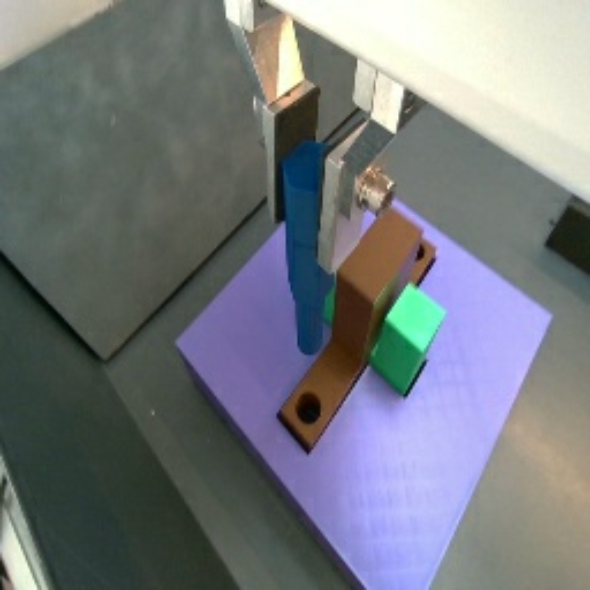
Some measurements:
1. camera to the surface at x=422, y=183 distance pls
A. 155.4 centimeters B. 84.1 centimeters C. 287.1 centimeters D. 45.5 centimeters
D
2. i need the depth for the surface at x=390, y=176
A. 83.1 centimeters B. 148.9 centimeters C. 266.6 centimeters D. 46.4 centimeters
D
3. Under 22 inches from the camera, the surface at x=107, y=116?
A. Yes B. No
A
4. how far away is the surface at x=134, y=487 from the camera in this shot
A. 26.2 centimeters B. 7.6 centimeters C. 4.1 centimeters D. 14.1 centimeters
A
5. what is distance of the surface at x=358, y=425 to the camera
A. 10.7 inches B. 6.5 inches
A
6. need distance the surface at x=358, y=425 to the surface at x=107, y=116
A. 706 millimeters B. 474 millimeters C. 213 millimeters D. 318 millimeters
D
